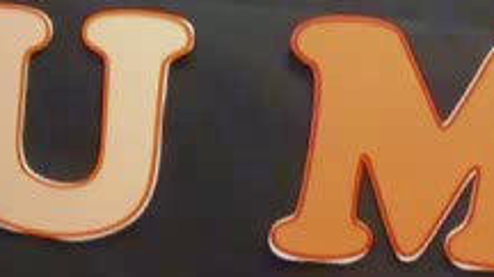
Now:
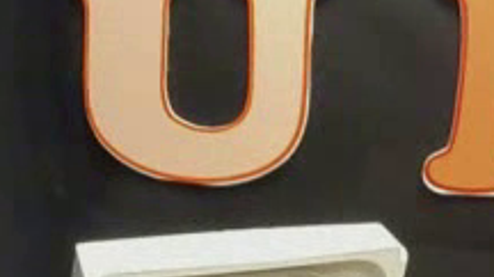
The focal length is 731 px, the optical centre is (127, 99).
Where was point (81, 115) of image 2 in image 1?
out of view
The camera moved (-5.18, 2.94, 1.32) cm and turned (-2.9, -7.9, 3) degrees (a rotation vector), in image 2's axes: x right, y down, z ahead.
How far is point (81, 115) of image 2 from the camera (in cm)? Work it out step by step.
In image 1: out of view, so can't triangulate
Depth ~ 87.7 cm
